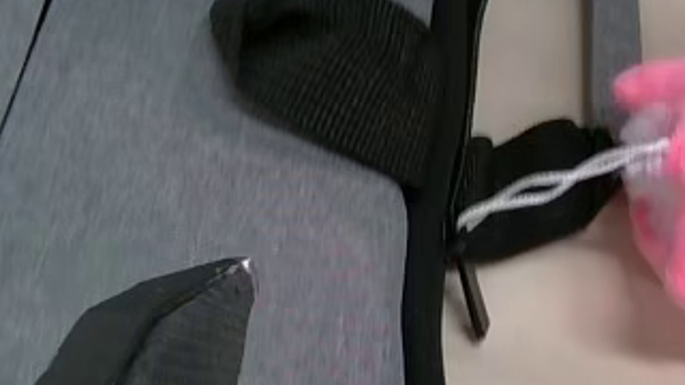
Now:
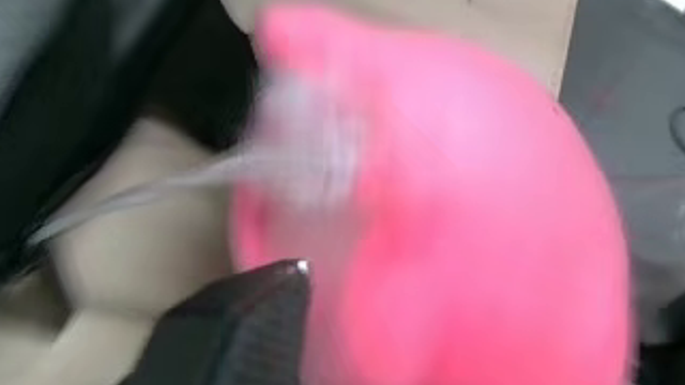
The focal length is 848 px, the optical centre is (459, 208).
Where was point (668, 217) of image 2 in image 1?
out of view
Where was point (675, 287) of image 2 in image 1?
out of view
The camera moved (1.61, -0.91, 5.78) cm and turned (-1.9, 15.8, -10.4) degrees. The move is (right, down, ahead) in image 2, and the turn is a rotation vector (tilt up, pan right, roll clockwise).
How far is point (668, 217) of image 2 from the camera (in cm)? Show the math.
Same point in image 1: out of view, so can't triangulate
Estimated depth ≈ 41.2 cm
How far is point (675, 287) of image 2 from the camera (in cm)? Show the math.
Same point in image 1: out of view, so can't triangulate
Estimated depth ≈ 38.9 cm
